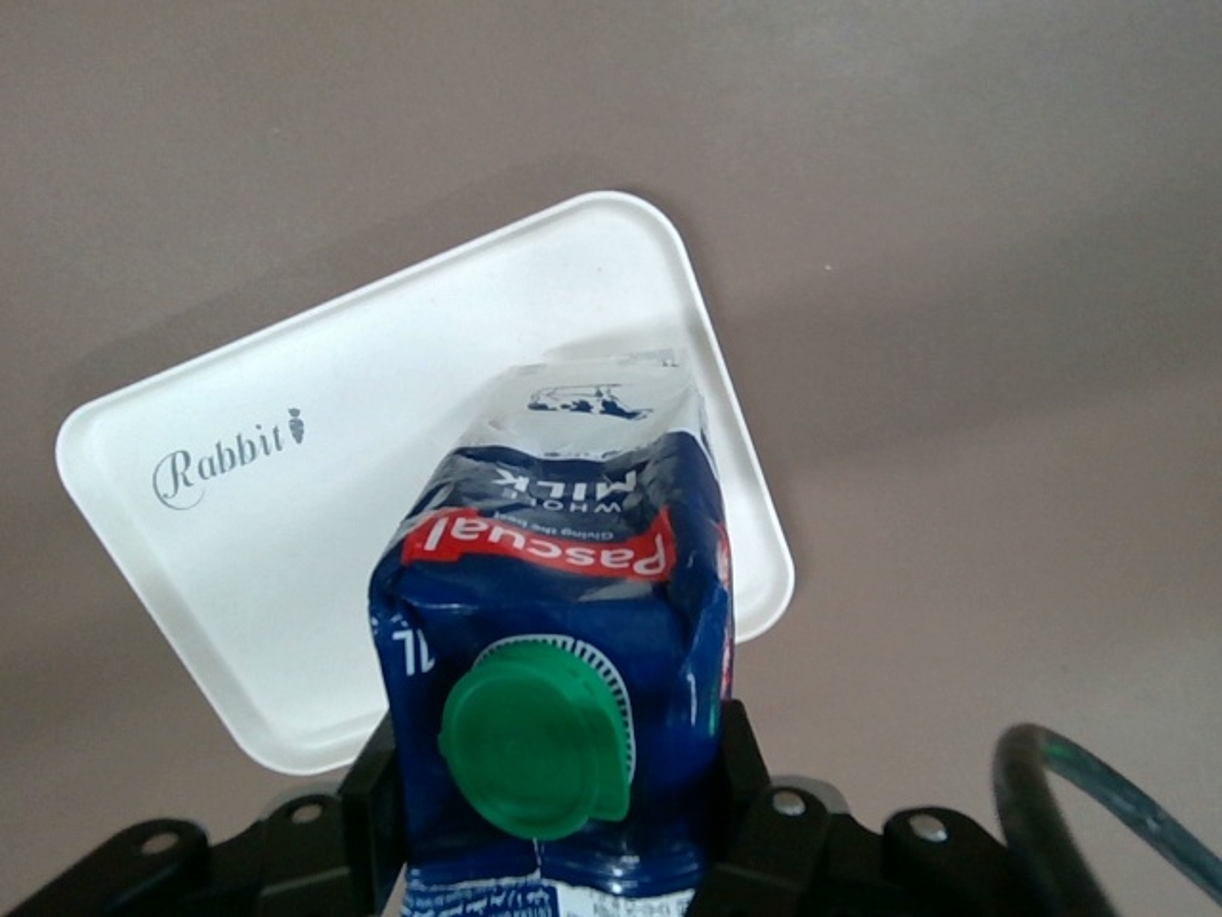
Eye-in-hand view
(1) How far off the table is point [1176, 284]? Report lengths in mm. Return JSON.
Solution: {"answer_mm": 0}
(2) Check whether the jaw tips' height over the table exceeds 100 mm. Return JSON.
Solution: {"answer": true}
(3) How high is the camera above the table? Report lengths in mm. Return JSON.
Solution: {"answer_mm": 329}
